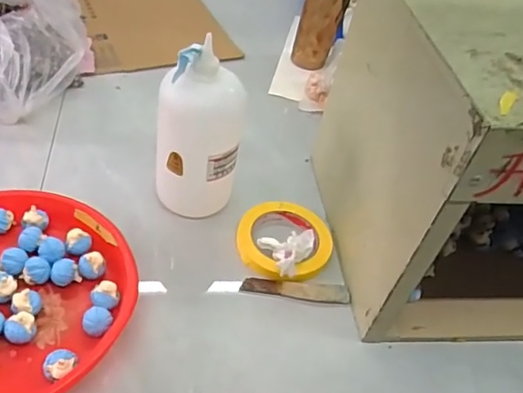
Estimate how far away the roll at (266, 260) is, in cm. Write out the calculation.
Edge pixels: (235, 241), (333, 241)
Actual size ≈ 11.4 cm
Apparent size = 333 − 235 = 98 px
Focal length ≈ 520 px
Distance = focal length × actual size / apparent size = 520 × 11.4 / 98 = 60.5 cm
